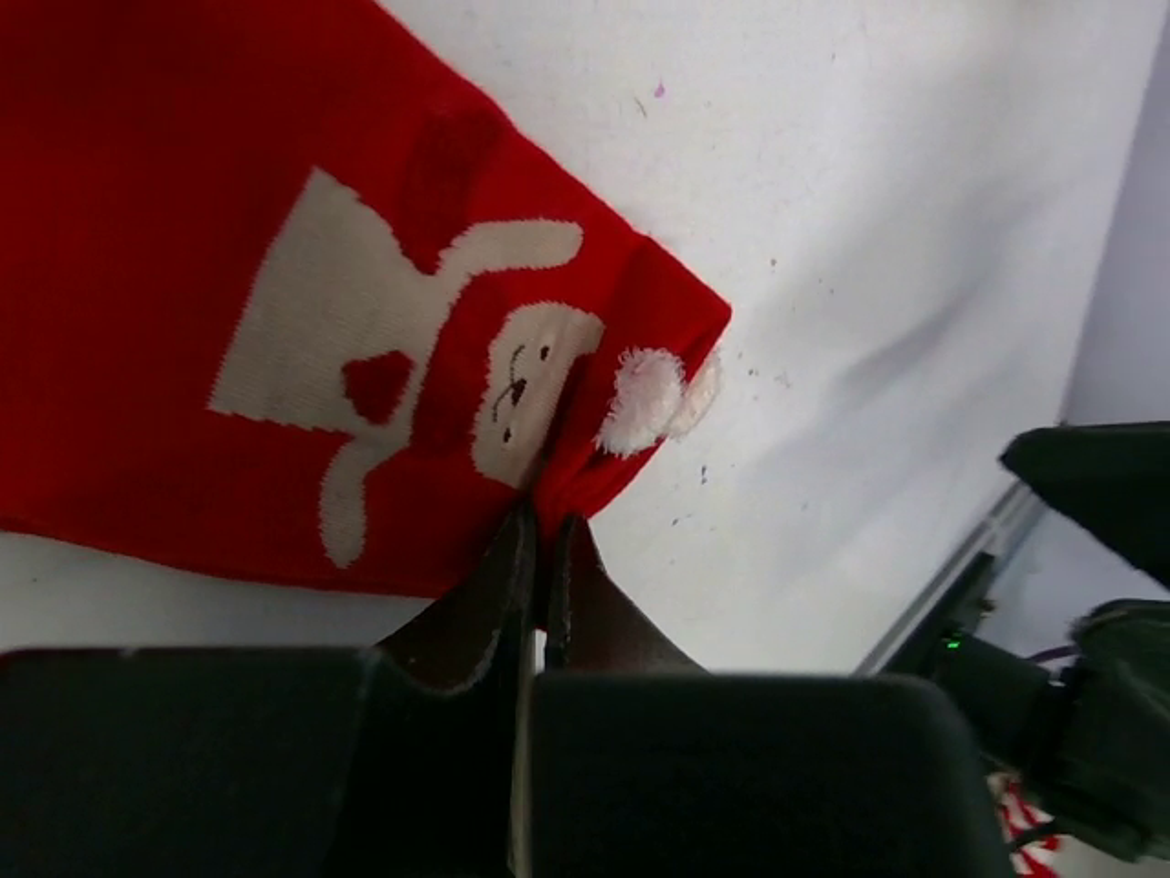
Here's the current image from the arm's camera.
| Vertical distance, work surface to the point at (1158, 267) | 24 mm |
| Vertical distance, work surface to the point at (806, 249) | 0 mm |
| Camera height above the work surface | 110 mm |
